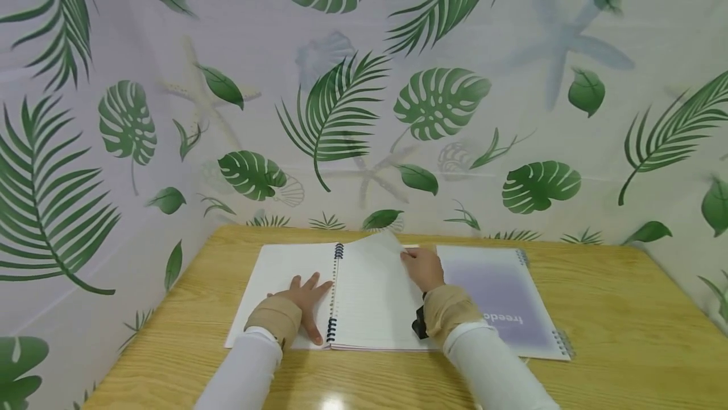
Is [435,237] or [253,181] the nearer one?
[253,181]

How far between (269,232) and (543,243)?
65.6cm

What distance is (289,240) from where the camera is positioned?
2.354 ft

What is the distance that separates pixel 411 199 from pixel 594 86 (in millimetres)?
357

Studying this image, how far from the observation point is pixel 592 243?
673 mm

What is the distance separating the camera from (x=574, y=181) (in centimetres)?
56.3

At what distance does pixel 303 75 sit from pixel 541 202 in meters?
0.541

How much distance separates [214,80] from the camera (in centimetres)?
49.7

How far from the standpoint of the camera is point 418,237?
710mm

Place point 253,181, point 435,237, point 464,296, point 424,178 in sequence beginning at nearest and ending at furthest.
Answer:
point 464,296, point 424,178, point 253,181, point 435,237

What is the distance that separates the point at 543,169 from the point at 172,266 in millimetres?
754

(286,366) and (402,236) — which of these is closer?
(286,366)

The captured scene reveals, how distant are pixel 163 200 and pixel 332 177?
0.313 metres

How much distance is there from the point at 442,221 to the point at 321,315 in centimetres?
34.6

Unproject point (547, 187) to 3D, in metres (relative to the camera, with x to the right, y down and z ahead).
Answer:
(0.383, -0.037, 0.583)

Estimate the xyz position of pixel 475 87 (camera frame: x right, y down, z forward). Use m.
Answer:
(0.189, -0.201, 0.458)

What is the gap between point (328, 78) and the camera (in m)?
0.469

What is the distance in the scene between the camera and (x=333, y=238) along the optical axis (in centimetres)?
73.8

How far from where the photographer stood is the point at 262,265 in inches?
25.15

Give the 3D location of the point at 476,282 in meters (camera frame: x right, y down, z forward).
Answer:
(0.243, 0.173, 0.585)

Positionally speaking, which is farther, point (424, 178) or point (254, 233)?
point (254, 233)

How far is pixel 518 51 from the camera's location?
422mm

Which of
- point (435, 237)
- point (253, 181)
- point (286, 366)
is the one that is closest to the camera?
point (286, 366)
